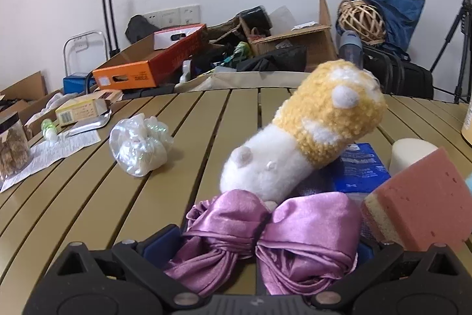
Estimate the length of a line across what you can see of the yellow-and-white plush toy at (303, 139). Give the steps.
Actual span ~ 5.4 cm
Opposite edges: (276, 112), (327, 164)
Span in the image = sqrt((327 - 276)**2 + (164 - 112)**2) = 73 px
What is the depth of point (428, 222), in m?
0.115
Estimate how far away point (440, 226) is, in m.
0.114
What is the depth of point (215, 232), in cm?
12.4
